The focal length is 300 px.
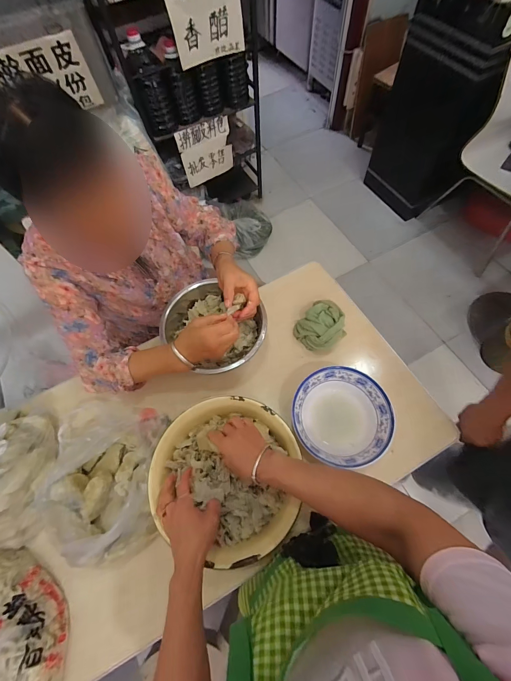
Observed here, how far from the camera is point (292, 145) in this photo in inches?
92.49

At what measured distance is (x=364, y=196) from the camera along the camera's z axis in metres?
1.94

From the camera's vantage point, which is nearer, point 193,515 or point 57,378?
point 193,515

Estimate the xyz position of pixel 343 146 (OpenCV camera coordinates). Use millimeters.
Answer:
(625, -1388, 2109)

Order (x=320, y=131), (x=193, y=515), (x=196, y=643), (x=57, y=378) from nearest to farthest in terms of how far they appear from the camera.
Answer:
1. (x=196, y=643)
2. (x=193, y=515)
3. (x=57, y=378)
4. (x=320, y=131)

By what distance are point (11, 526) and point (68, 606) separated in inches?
6.87

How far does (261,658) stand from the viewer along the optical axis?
25.7 centimetres

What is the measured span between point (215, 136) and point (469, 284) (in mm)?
1498

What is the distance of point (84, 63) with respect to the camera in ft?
3.37

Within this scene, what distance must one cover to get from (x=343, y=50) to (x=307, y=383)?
2.16m

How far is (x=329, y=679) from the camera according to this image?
210 millimetres

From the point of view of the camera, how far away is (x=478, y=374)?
1.41m

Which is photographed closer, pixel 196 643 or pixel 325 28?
pixel 196 643

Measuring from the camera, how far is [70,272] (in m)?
0.63

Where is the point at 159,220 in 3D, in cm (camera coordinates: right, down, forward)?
(-24.1, -30.0, 74.1)

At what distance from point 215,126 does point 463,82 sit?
1089mm

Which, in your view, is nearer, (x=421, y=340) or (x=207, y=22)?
(x=207, y=22)

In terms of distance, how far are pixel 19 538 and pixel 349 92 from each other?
100.81 inches

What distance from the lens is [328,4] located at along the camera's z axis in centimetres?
171.5

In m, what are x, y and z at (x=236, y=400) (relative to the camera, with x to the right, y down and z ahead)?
(-0.038, 0.118, 0.586)

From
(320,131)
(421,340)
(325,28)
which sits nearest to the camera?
(421,340)

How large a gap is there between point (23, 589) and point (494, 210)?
1.96 meters

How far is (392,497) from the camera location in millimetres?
343
